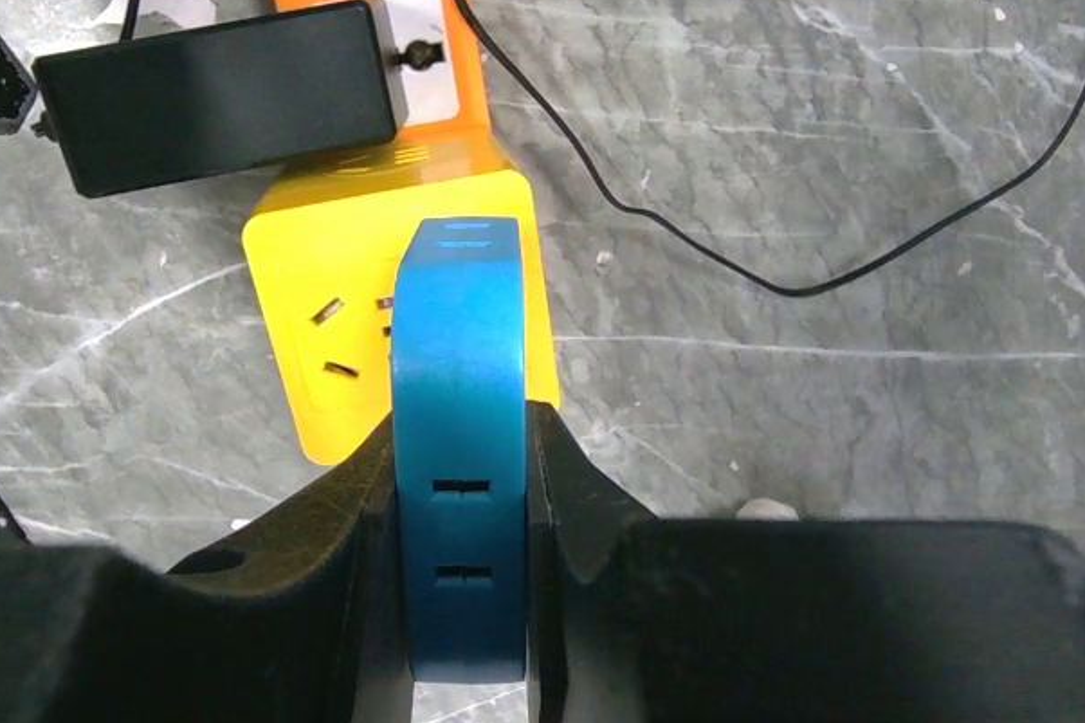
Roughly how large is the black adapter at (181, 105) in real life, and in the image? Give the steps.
Real span ≈ 7.2 cm
Edges: (52, 130), (394, 66)
Apparent span = √((394 − 52)² + (130 − 66)²) = 348 px
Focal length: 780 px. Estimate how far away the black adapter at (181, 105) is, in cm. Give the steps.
Depth = focal length × real span ÷ apparent span = 780 × 7.2 ÷ 348 = 16.1 cm
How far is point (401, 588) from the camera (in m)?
0.111
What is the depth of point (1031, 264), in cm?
27.9
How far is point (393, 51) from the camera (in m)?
0.189
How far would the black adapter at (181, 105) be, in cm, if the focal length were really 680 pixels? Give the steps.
Depth = focal length × real span ÷ apparent span = 680 × 7.2 ÷ 348 = 14.1 cm
